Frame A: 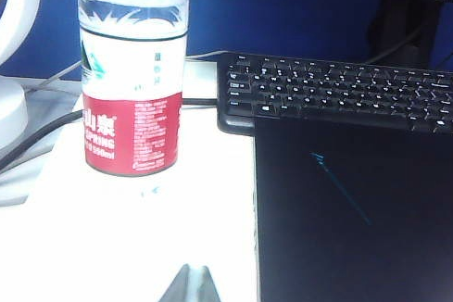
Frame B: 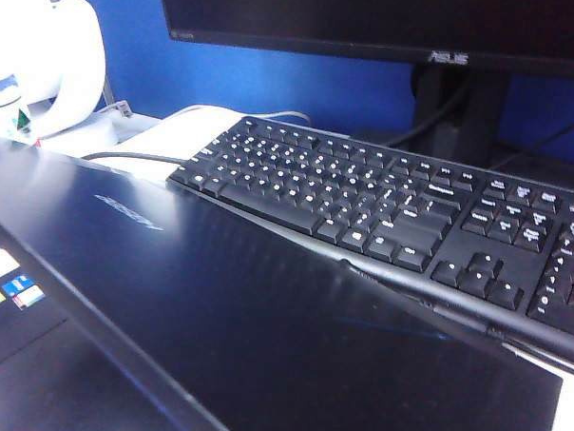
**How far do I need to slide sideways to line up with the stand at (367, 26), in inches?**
3.0in right

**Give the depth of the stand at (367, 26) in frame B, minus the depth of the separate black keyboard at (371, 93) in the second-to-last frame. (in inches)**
-4.9in

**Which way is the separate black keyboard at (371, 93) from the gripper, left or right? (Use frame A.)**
right

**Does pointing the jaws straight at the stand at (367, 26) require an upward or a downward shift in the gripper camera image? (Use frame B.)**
up

